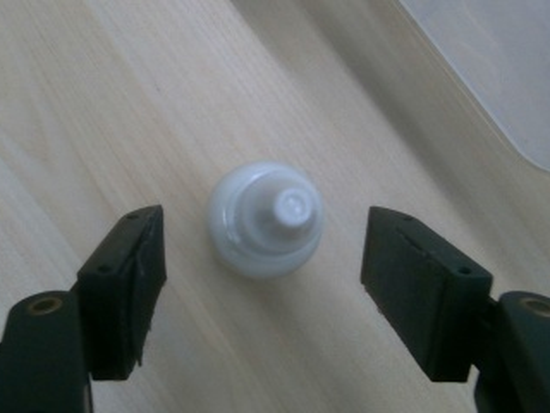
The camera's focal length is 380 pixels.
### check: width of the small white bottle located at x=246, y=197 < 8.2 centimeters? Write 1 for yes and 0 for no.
1

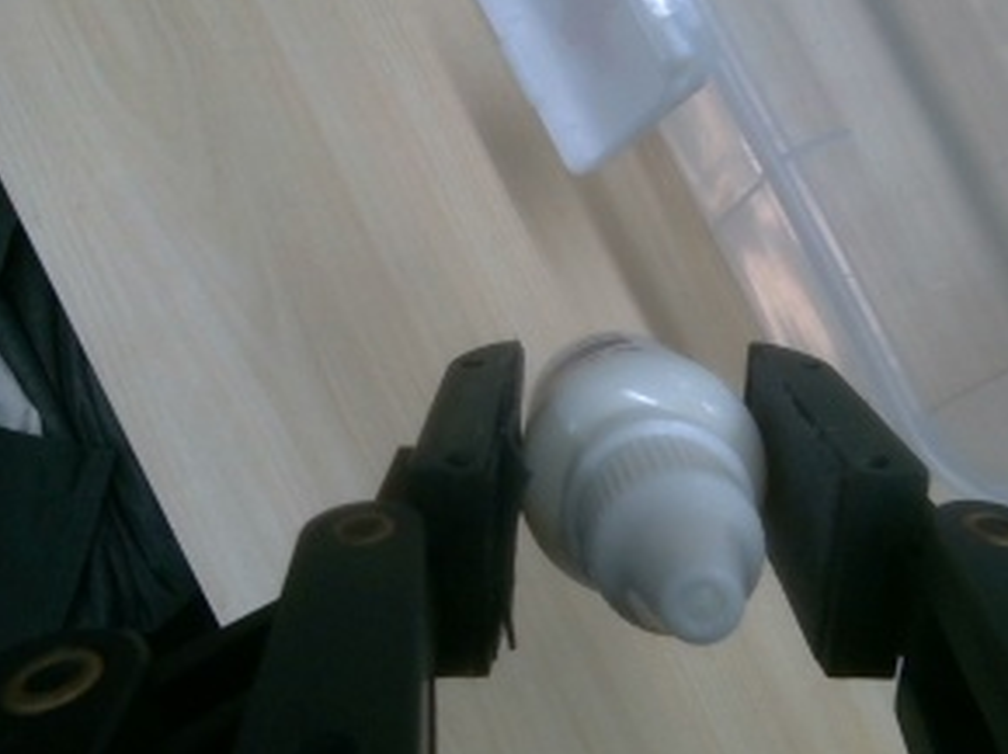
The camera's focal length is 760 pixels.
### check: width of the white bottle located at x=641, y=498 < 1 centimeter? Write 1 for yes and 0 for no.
0

